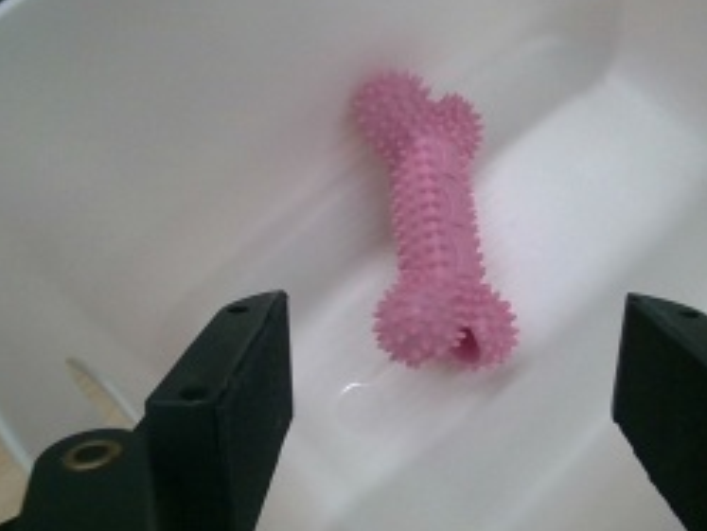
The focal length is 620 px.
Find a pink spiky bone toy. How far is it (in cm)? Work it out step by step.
Location: (433, 225)
Endpoints: (416, 76), (450, 364)
Apparent span = sqrt((450 - 416)^2 + (364 - 76)^2) = 290 px
True span ≈ 11.4 cm
Distance from the camera = focal length * true span / apparent span = 620 * 11.4 / 290 = 24.4 cm
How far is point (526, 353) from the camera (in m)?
0.250
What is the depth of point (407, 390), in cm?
24.6
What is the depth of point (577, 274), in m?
0.259
